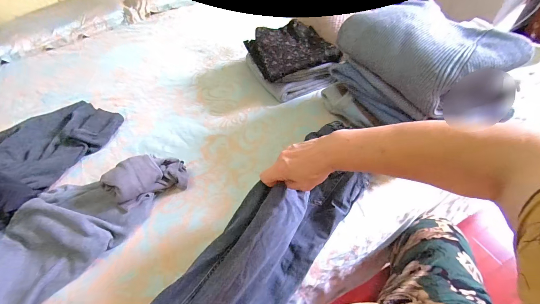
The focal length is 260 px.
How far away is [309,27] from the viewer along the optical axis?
893 millimetres

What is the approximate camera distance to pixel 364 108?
0.677 meters

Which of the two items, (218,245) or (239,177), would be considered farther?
(239,177)

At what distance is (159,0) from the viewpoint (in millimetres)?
1504

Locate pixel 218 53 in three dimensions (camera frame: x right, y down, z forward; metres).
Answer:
(-0.216, -0.412, 1.075)

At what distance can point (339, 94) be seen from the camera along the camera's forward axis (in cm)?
70.5

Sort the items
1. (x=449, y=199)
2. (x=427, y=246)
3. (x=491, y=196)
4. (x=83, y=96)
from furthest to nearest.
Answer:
1. (x=83, y=96)
2. (x=449, y=199)
3. (x=427, y=246)
4. (x=491, y=196)

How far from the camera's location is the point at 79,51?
131.9 cm

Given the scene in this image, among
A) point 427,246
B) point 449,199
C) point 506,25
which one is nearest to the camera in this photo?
point 427,246

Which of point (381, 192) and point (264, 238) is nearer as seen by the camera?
point (264, 238)

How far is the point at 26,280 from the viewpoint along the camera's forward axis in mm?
538

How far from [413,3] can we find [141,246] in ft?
2.784

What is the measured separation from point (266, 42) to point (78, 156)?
673 mm

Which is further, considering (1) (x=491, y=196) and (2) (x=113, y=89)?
(2) (x=113, y=89)

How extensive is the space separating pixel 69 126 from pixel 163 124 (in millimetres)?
313

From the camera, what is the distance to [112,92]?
100.7cm

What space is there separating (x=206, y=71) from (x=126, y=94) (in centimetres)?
31.6

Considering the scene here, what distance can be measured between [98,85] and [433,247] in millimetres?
1264

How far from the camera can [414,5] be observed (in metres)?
0.607

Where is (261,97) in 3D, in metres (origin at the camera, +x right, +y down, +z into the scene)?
(-0.030, -0.183, 0.863)

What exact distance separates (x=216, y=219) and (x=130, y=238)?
20.3 centimetres

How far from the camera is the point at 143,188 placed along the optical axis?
0.602 metres

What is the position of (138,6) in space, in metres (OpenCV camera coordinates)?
(-0.761, -0.839, 1.483)
